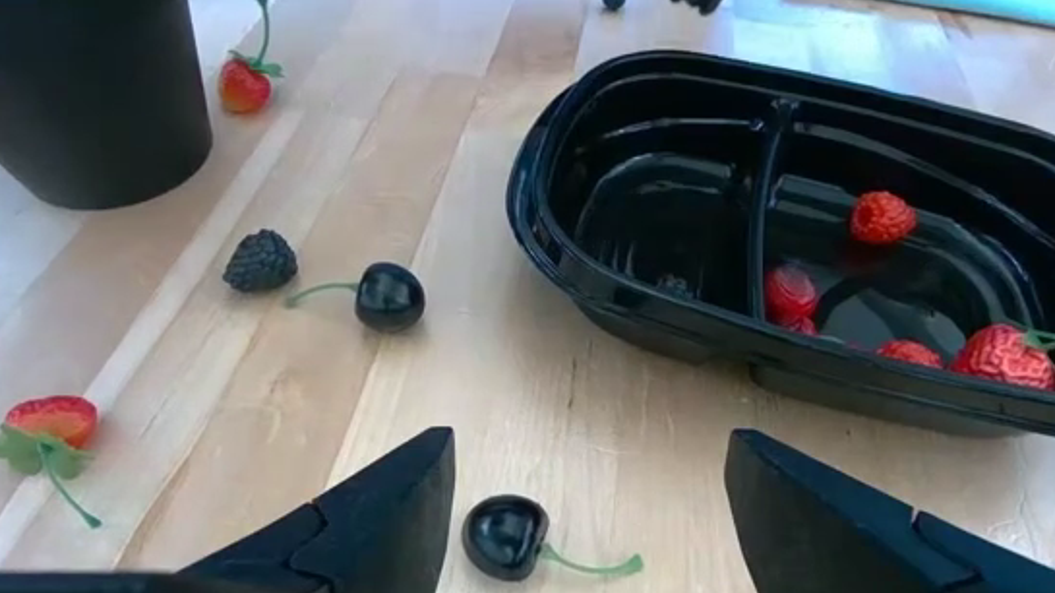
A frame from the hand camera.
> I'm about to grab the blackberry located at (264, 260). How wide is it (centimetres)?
2.6 cm
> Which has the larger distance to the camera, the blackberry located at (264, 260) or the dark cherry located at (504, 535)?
the blackberry
